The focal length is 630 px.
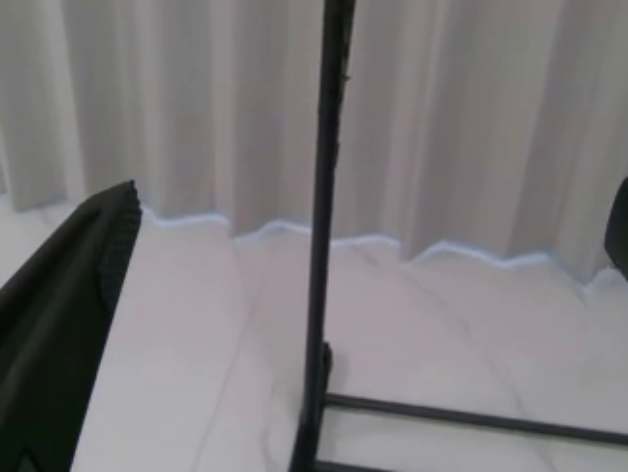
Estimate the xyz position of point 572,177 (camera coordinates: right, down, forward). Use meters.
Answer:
(0.586, -0.133, 1.395)

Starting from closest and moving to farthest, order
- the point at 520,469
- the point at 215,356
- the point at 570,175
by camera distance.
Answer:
the point at 520,469
the point at 215,356
the point at 570,175

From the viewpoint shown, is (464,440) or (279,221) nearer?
(464,440)

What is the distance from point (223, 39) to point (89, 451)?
32.95 inches

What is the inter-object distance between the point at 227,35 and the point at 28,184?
62.6 centimetres

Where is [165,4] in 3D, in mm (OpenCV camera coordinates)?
(-307, -479, 1286)

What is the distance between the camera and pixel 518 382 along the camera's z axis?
1.163 metres

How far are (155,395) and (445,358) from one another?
0.538 meters

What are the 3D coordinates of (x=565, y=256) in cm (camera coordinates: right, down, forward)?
(59.9, 4.9, 147.7)

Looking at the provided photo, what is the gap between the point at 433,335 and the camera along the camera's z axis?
1.261 meters

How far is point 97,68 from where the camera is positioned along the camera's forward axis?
54.36 inches

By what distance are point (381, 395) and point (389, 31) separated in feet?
2.387

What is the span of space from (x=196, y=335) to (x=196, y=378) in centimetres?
11.1

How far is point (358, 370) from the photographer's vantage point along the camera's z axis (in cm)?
116.3

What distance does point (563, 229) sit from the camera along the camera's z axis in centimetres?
146.2

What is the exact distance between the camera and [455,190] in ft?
4.774

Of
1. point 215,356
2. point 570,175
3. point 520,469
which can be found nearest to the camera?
point 520,469

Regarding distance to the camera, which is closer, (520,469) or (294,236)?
(520,469)

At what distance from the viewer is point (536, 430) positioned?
105.7 cm

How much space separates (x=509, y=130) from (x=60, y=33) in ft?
3.229

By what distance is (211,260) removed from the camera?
55.86 inches

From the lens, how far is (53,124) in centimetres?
146.7
